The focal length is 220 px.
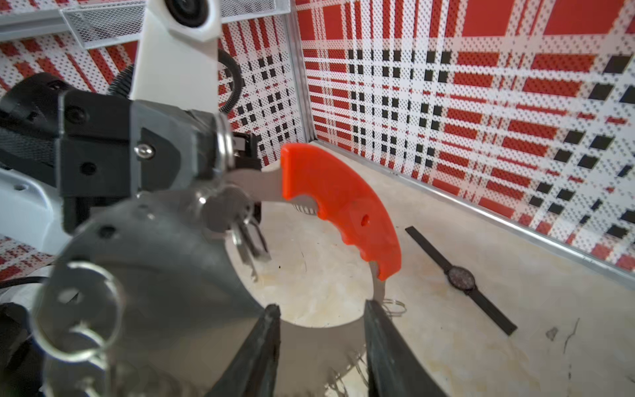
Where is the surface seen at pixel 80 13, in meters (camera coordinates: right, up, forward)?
(-0.445, 0.312, 0.409)

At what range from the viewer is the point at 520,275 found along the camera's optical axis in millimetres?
376

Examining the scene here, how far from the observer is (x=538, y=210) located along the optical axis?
0.452 m

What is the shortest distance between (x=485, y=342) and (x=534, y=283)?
0.458 feet

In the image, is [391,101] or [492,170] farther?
[391,101]

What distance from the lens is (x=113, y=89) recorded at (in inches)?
5.42

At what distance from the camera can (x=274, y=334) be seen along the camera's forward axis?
0.085 m

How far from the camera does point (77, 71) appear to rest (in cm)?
45.6

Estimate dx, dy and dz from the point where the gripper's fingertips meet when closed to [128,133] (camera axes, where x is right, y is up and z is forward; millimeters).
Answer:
(-98, 80, 19)

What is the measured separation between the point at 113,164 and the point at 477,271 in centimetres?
49.0

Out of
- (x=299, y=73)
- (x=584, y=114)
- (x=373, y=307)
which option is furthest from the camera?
(x=299, y=73)

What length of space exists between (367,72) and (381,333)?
2.074 feet

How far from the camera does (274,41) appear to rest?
0.687 meters

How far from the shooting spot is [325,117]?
808 mm

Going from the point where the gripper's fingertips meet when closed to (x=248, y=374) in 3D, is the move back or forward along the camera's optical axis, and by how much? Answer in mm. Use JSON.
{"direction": "back", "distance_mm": 34}

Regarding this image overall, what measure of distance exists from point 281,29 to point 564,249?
854 millimetres

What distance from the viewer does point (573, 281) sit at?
356 millimetres

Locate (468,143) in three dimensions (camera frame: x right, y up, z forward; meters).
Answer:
(0.326, 0.106, 0.492)

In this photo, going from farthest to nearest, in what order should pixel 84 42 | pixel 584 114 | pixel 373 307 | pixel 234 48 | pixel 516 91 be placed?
pixel 234 48, pixel 84 42, pixel 516 91, pixel 584 114, pixel 373 307

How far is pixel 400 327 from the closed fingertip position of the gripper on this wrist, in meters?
0.311

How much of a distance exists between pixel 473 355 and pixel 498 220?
0.294 metres

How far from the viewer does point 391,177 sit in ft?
2.114

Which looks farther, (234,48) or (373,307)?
(234,48)

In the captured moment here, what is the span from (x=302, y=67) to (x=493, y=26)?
0.541 metres

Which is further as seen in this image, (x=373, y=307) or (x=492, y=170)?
(x=492, y=170)

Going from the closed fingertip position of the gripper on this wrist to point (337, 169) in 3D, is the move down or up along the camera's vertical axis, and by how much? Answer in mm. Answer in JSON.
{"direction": "up", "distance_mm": 60}

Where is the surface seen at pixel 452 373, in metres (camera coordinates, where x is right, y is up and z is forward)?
(0.173, -0.222, 0.293)
